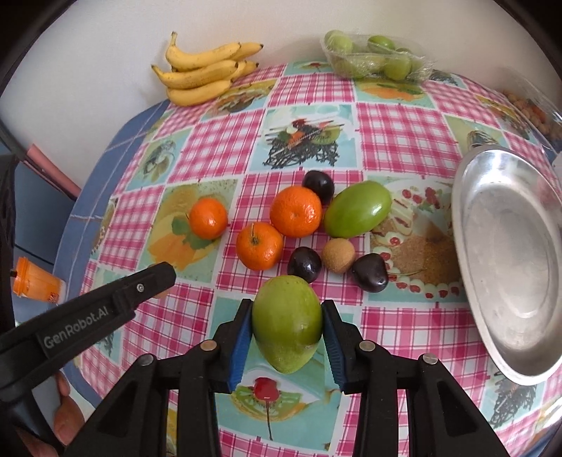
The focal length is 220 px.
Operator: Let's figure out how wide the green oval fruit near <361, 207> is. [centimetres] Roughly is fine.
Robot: 4 cm.
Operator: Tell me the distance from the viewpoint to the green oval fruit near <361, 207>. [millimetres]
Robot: 144 mm.
